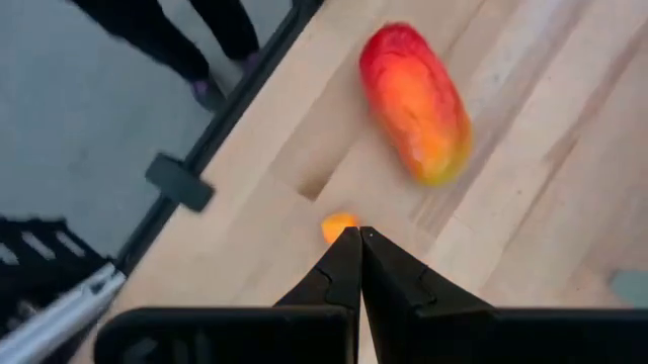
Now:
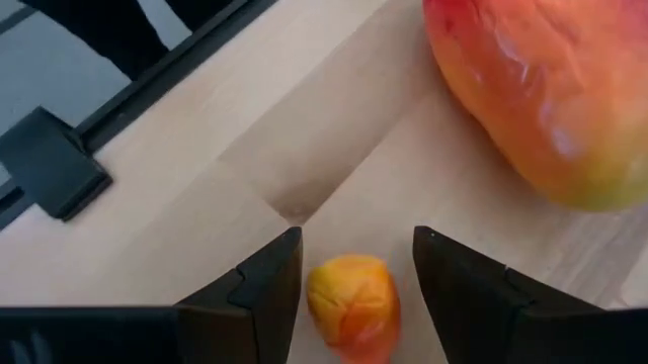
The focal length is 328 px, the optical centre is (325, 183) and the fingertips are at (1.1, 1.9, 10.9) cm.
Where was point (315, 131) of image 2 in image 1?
[314, 149]
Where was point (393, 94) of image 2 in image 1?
[352, 124]
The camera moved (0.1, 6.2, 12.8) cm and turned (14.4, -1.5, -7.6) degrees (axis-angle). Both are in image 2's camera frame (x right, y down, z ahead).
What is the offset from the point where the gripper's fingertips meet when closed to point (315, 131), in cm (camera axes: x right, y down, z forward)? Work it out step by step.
In image 1: (314, 149)
Lens distortion: small
With the camera's turn undone = (314, 149) rotated by (-14.4, 1.5, 7.6) degrees = (322, 231)
Disparity in y = 231 - 131 = 100 px
Pixels from centre = 231 - 183 = 48 px
Depth = (focal length * move down - pixels from centre * move ahead) / disparity = (328 * 6.2 - 48 * 12.8) / 100 = (2033.6 - 614.4) / 100 = 1419.2 / 100 = 14.2 cm
Right of the camera = (x - centre x) * depth / focal length = (315 - 325) * 14.2 / 328 = -0.4 cm
Down from the camera = (y - centre y) * depth / focal length = (131 - 183) * 14.2 / 328 = -2.3 cm
From the fingertips = (right, down, depth) - fingertips = (-0.4, -2.3, 14.2) - (1.1, 1.9, 10.9) = (-1.5, -4.2, 3.3) cm
Between the fingers? no
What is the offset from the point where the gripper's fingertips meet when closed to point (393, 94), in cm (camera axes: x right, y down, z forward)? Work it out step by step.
In image 1: (352, 124)
Lens distortion: small
With the camera's turn undone = (352, 124) rotated by (-14.4, 1.5, 7.6) degrees = (362, 211)
Disparity in y = 211 - 94 = 117 px
Pixels from centre = 211 - 183 = 28 px
Depth = (focal length * move down - pixels from centre * move ahead) / disparity = (328 * 6.2 - 28 * 12.8) / 117 = (2033.6 - 358.4) / 117 = 1675.2 / 117 = 14.3 cm
Right of the camera = (x - centre x) * depth / focal length = (393 - 325) * 14.3 / 328 = 3.0 cm
Down from the camera = (y - centre y) * depth / focal length = (94 - 183) * 14.3 / 328 = -3.9 cm
From the fingertips = (right, down, depth) - fingertips = (3.0, -3.9, 14.3) - (1.1, 1.9, 10.9) = (1.9, -5.8, 3.4) cm
Between the fingers? no
